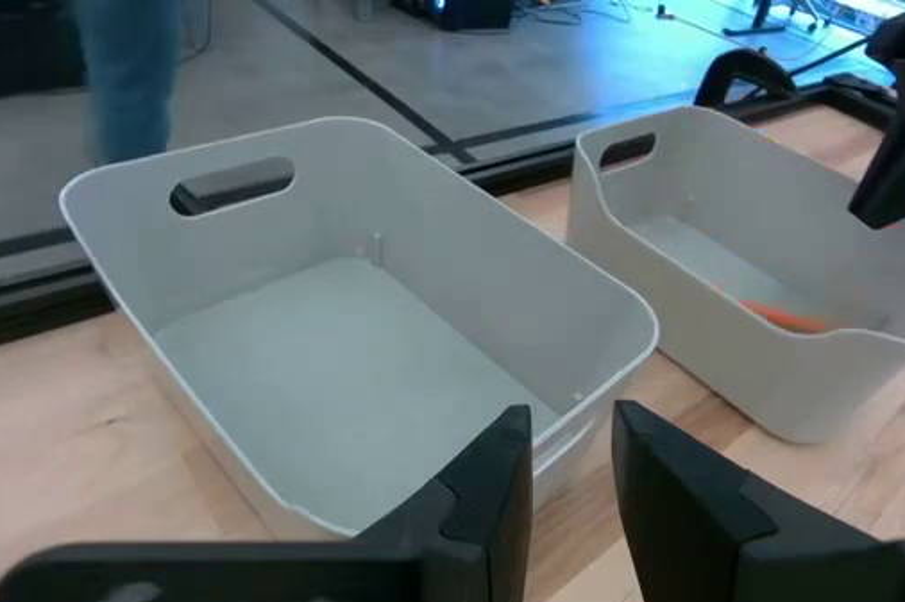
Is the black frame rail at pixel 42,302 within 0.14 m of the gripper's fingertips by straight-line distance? No.
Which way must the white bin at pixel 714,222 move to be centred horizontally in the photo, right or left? Left.
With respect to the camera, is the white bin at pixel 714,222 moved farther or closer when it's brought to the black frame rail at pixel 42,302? Closer.
